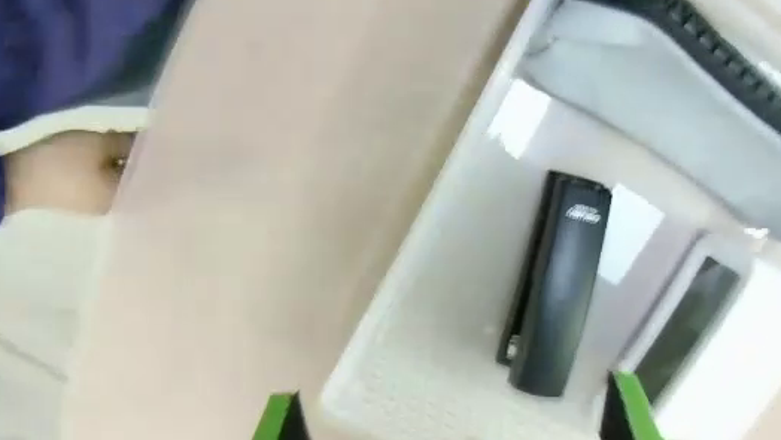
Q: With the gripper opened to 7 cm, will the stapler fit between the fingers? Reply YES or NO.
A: YES
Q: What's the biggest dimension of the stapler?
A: Around 12.3 cm
